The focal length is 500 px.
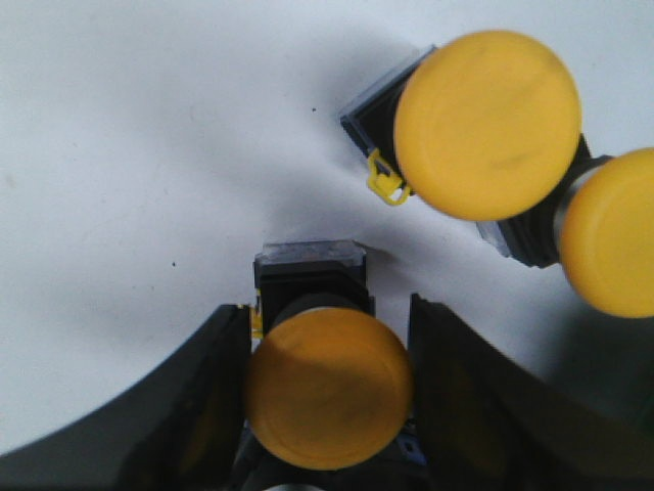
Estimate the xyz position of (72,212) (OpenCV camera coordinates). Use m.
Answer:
(-0.085, -0.004, 0.168)

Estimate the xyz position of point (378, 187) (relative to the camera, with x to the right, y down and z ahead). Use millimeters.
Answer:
(14, -10, 141)

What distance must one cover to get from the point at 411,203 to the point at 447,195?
76 millimetres

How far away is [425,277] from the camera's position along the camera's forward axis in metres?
0.188

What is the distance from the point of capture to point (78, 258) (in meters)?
0.172

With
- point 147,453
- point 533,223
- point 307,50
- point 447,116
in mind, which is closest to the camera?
point 147,453

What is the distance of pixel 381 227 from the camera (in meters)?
0.181

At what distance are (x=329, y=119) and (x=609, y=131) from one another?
0.334 feet

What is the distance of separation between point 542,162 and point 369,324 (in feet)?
0.164

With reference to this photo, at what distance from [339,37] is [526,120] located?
8.3cm

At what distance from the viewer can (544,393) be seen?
0.262 feet

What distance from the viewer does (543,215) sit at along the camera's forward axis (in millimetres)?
127

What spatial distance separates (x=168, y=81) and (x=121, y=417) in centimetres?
11.8

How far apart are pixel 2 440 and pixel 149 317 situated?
71mm

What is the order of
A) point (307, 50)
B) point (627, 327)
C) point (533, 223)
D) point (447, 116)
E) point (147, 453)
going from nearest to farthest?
point (147, 453) < point (447, 116) < point (533, 223) < point (307, 50) < point (627, 327)

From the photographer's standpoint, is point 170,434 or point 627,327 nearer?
point 170,434

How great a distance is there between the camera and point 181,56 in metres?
0.161

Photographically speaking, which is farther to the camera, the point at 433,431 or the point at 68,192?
the point at 68,192

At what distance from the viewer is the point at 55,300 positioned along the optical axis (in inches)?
6.84

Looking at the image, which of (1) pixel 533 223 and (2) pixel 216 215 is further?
(2) pixel 216 215

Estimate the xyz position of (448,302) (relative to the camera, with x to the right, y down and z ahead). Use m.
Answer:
(0.046, 0.030, 0.191)

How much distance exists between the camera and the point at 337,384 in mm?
109

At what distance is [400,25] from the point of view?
0.543 feet
